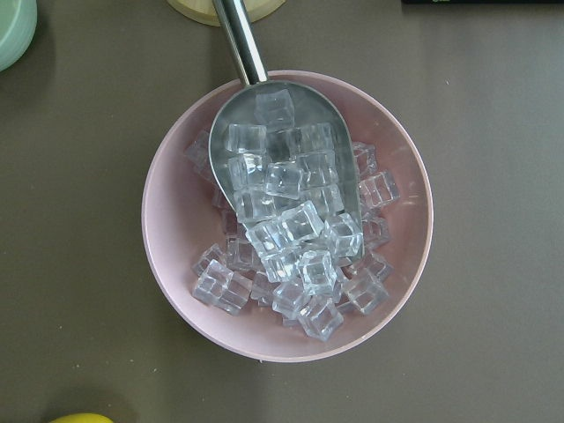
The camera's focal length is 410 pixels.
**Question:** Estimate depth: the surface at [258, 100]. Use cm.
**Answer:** ~27.3cm

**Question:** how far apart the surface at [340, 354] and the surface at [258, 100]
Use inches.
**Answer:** ~9.4in

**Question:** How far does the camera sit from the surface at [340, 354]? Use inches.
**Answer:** ~14.6in

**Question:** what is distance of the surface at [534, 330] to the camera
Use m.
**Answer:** ~0.365m

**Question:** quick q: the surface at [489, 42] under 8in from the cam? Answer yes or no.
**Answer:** no

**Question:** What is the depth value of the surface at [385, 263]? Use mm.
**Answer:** ~313mm

